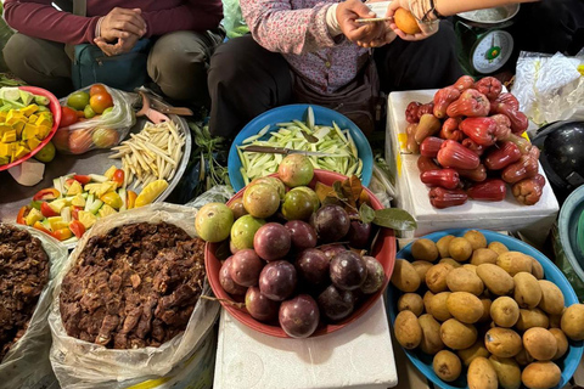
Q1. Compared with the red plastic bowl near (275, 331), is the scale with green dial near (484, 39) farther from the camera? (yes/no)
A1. yes

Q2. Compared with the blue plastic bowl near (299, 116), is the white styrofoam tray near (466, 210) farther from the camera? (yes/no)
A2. no

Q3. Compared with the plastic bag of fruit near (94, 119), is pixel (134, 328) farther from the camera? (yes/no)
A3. no

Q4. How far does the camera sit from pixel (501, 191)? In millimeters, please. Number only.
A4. 1192

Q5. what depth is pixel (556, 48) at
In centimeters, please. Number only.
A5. 166

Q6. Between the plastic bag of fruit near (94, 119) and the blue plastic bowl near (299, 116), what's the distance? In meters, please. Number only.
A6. 0.55

